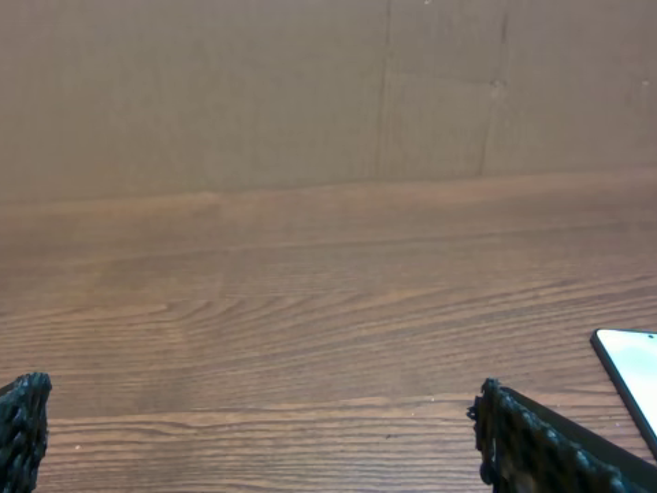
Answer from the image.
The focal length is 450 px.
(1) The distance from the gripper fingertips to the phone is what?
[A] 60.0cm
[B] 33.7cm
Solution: B
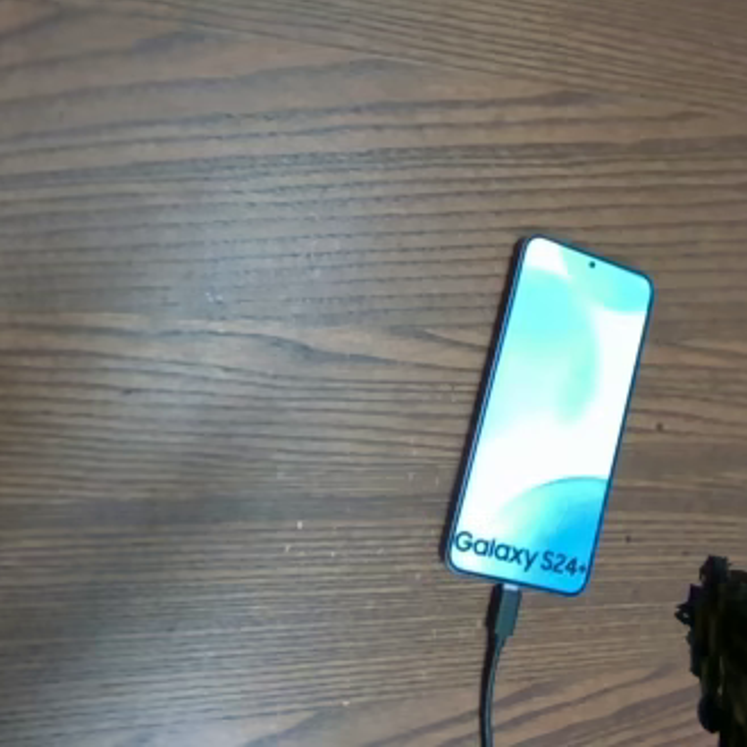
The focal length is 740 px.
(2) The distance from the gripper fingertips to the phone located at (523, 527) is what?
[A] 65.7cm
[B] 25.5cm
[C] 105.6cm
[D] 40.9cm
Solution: B
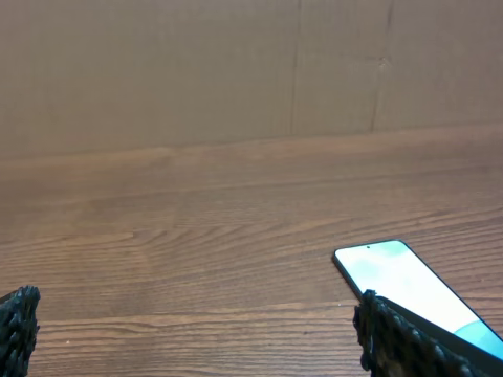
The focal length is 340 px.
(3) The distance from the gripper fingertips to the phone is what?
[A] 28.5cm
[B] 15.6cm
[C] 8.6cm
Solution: A
